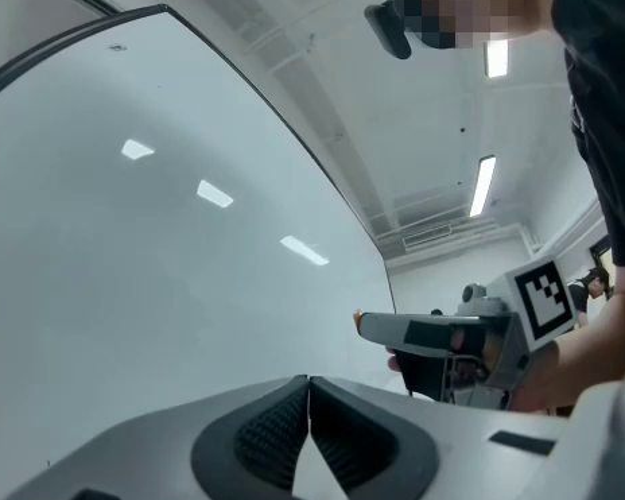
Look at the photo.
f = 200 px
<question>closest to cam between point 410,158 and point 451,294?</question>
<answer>point 410,158</answer>
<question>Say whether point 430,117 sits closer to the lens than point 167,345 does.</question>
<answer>Nope.</answer>
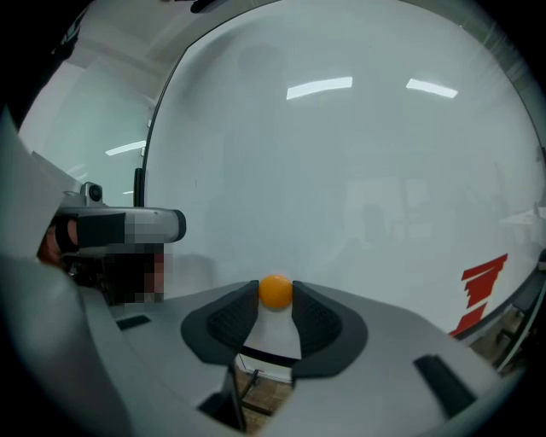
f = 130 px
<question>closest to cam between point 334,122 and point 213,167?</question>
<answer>point 334,122</answer>
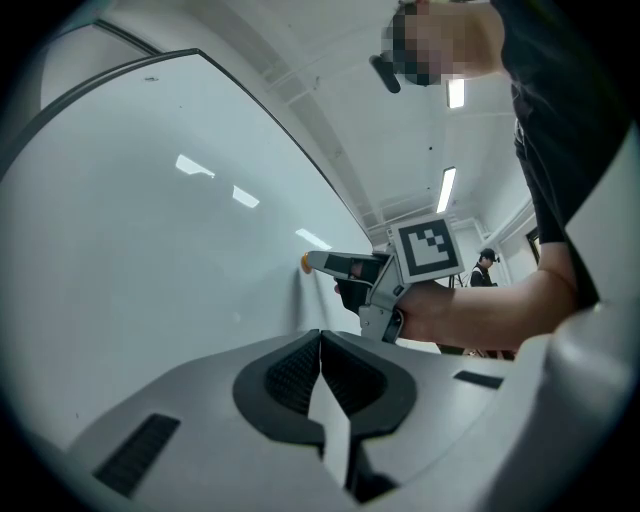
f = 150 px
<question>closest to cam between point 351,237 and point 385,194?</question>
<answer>point 351,237</answer>
